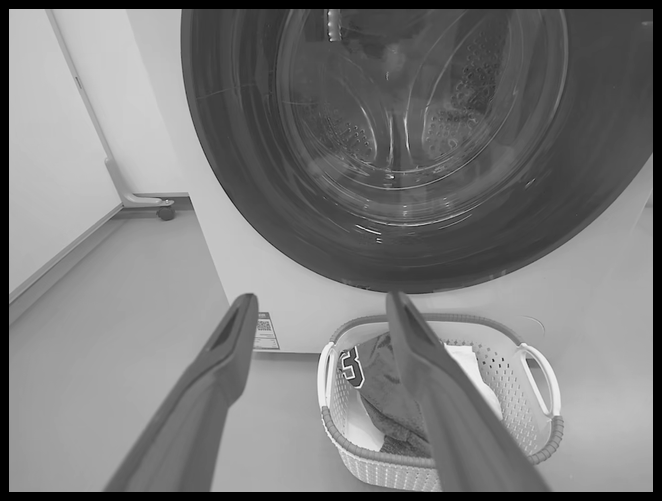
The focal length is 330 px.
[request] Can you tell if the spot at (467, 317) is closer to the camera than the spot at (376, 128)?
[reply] No
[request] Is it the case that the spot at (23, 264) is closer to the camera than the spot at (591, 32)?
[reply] No
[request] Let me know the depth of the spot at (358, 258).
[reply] 435 mm
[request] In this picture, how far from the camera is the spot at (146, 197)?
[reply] 1065 mm
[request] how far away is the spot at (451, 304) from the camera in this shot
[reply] 499 mm
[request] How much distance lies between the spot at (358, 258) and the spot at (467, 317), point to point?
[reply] 200 mm
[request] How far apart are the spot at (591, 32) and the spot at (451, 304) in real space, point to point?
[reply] 349 mm
